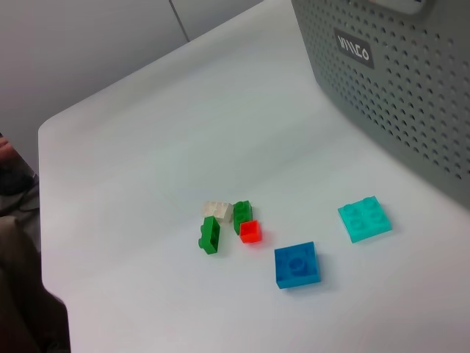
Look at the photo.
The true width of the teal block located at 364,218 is 3.1 cm.
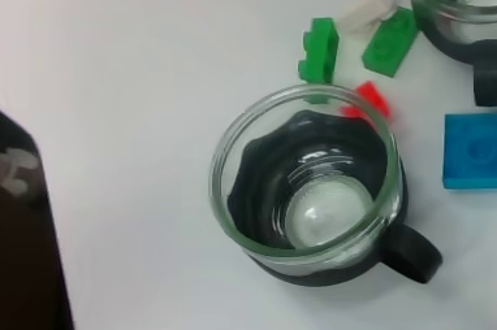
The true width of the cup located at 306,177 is 7.1 cm.
